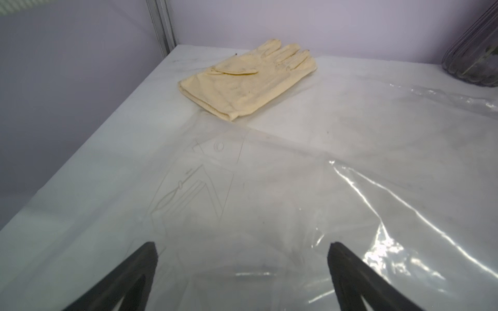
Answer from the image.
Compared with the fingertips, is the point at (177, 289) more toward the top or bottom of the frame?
The point at (177, 289) is closer to the bottom edge than the fingertips.

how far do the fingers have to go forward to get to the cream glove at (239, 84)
The cream glove at (239, 84): 234 millimetres.

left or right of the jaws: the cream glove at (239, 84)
Left, judging by the image.

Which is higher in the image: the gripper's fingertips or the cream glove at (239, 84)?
In the image, the cream glove at (239, 84) appears higher than the gripper's fingertips.

